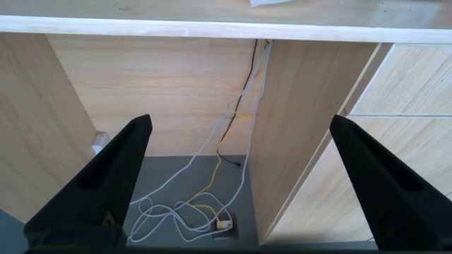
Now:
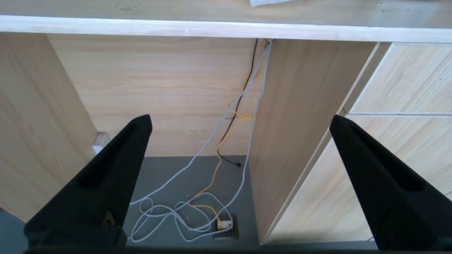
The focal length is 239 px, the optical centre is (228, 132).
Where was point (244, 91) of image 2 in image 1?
[244, 91]
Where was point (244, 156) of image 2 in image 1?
[244, 156]
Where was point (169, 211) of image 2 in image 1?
[169, 211]
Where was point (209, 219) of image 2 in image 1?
[208, 219]
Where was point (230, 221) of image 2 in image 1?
[230, 221]
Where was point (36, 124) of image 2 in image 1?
[34, 124]
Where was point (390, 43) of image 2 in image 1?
[391, 44]
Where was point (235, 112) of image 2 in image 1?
[235, 112]
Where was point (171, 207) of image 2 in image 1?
[171, 207]
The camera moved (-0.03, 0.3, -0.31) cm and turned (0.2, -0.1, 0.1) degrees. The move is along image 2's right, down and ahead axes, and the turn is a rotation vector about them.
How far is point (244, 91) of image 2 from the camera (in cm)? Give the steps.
Same point in image 1: (244, 91)
Lens distortion: small
Without the rotation = (244, 91) rotated by (-0.2, 0.1, -0.1) degrees = (244, 92)
Shift in y = 92 - 91 = 1 px, too small to triangulate
Depth by eye ≈ 95.3 cm
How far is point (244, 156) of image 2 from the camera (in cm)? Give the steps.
Same point in image 1: (244, 156)
Lens distortion: small
Without the rotation = (244, 156) rotated by (-0.2, 0.1, -0.1) degrees = (244, 157)
Shift in y = 157 - 156 = 1 px, too small to triangulate
Depth by eye ≈ 128.2 cm
